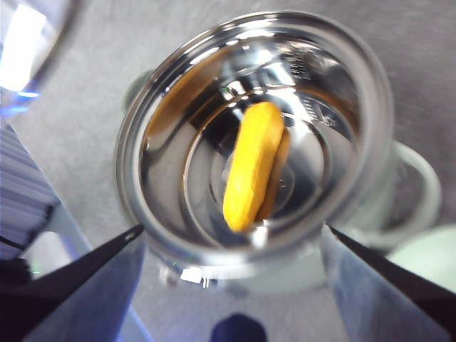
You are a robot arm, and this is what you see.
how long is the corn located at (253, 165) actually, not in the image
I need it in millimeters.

About 131 millimeters.

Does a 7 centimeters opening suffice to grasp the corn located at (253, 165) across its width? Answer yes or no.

Yes

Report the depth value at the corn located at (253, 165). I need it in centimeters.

It's roughly 29.6 centimeters from the lens.

